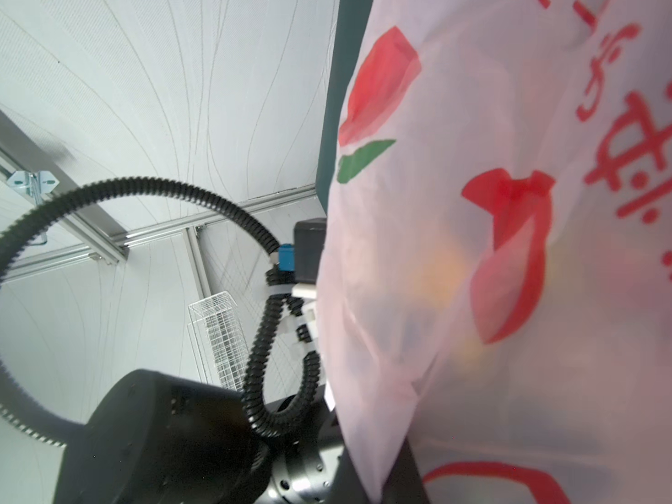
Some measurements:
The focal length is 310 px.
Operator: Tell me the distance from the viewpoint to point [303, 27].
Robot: 0.571 m
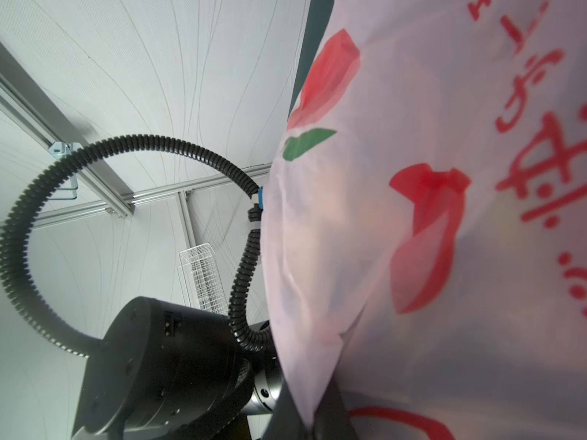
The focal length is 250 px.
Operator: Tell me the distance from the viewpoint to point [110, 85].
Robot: 0.519 m
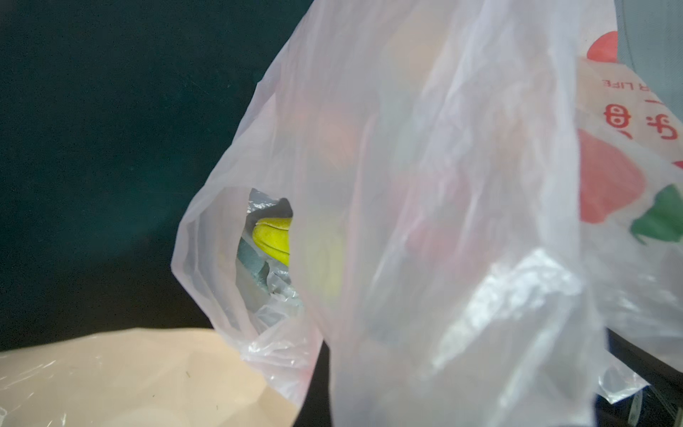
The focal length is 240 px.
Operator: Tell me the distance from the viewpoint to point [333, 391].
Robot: 0.064 m
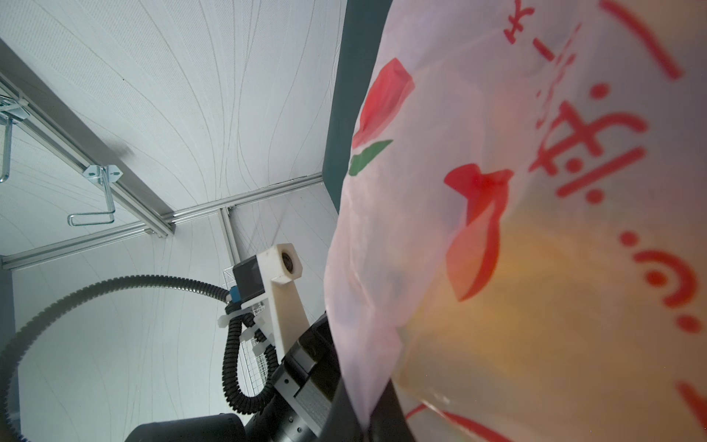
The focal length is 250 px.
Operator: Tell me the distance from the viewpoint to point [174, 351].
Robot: 0.737 m
